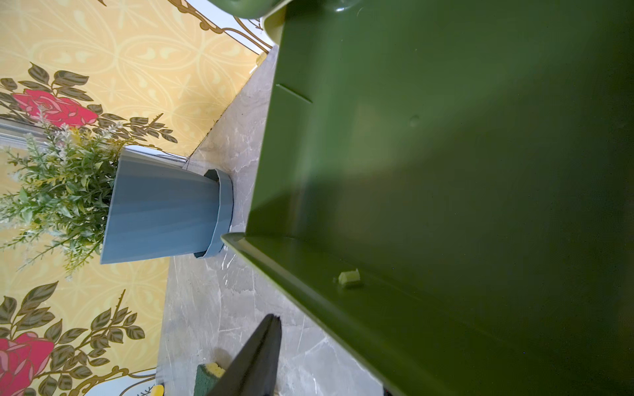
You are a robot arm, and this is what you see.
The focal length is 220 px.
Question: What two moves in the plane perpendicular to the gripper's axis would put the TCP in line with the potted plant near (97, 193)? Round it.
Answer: It's 26 cm to the left and 2 cm down.

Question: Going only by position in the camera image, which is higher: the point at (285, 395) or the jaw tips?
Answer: In the camera image, the jaw tips appear higher than the point at (285, 395).

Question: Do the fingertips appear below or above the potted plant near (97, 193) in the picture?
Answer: In the picture, the fingertips are below the potted plant near (97, 193).

